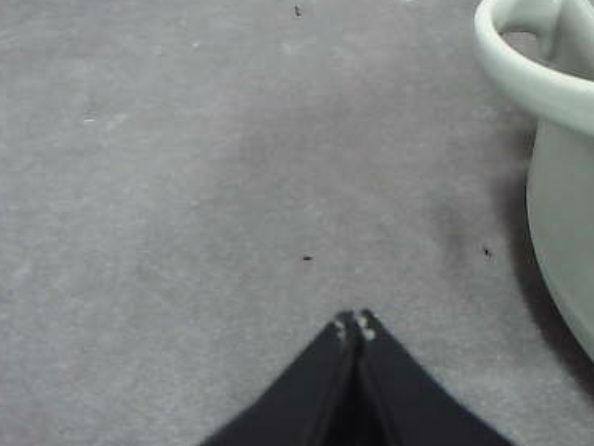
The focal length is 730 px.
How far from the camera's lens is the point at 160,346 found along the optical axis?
0.28 meters

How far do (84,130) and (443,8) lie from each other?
0.802 feet

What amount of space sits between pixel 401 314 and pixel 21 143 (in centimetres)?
22.7

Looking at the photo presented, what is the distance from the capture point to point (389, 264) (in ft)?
0.97

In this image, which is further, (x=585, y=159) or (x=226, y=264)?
(x=226, y=264)

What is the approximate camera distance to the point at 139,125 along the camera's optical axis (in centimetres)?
39.5

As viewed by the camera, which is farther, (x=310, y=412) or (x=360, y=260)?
(x=360, y=260)

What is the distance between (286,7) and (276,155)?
0.18 m

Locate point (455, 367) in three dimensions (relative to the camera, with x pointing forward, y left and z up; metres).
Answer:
(0.255, -0.055, -0.050)

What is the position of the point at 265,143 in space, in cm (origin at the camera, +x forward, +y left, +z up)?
(37.3, 1.6, 4.1)

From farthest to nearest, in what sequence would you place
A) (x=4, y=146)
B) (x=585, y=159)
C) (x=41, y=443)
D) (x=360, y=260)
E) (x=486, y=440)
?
(x=4, y=146)
(x=360, y=260)
(x=41, y=443)
(x=585, y=159)
(x=486, y=440)

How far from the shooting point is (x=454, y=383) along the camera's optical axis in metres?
0.25

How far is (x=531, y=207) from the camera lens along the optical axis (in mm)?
258

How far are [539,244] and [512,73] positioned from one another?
0.10 meters

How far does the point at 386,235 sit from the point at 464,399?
3.45 inches

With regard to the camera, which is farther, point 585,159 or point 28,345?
point 28,345

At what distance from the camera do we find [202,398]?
25.6cm

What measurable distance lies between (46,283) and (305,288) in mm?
105

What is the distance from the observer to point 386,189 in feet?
1.10

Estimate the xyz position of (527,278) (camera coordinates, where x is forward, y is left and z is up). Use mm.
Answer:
(284, -91, -22)

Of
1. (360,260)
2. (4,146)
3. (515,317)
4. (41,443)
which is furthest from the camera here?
(4,146)

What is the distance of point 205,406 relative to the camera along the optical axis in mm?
253

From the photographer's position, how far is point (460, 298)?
0.28 metres
